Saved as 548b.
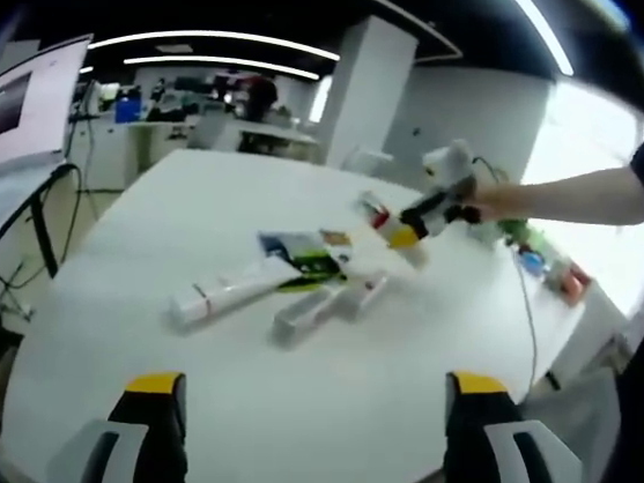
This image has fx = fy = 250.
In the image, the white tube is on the left.
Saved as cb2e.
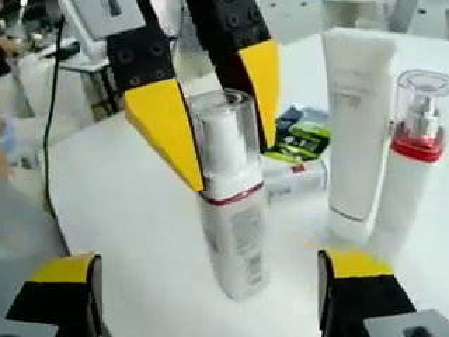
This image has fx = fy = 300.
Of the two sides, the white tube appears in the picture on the right.
